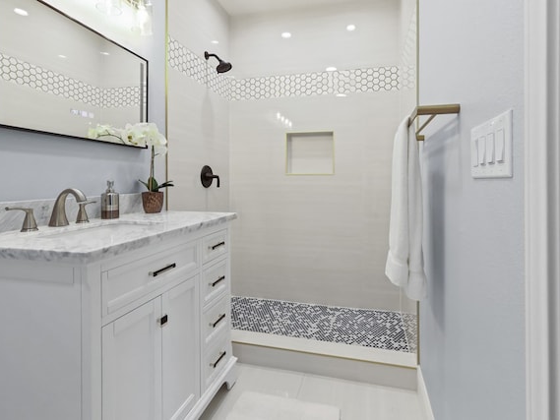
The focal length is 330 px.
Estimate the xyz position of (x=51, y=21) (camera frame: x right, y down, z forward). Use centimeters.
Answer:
(-92, -76, 135)

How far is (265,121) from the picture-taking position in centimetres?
285

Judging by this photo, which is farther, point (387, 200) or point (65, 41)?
point (387, 200)

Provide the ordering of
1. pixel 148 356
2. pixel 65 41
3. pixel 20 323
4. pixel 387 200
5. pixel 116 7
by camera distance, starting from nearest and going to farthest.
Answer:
pixel 20 323, pixel 148 356, pixel 65 41, pixel 116 7, pixel 387 200

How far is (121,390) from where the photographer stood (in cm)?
102

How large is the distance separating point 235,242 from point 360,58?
1.87m

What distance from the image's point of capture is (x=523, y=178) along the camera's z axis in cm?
55

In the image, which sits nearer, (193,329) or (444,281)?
(444,281)

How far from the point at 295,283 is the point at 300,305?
7.3 inches

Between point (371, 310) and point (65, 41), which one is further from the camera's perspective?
point (371, 310)

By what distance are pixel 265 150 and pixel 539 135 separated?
2491 millimetres

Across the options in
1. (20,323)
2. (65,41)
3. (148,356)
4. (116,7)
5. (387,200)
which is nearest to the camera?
(20,323)

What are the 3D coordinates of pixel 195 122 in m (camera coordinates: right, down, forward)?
(-0.62, -0.64, 2.41)

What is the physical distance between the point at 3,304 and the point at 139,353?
0.41 metres

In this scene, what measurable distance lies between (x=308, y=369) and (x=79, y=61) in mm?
1982

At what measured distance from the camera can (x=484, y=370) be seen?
77 cm

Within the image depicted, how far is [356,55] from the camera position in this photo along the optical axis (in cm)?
262

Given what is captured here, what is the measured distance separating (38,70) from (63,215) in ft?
1.89

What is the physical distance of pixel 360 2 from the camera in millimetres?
2576

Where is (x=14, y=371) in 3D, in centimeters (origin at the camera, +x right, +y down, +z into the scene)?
(-76, 46, 96)

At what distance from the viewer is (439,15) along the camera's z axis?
119cm

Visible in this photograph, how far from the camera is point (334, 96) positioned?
8.76ft

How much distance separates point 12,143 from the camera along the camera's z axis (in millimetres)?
1226
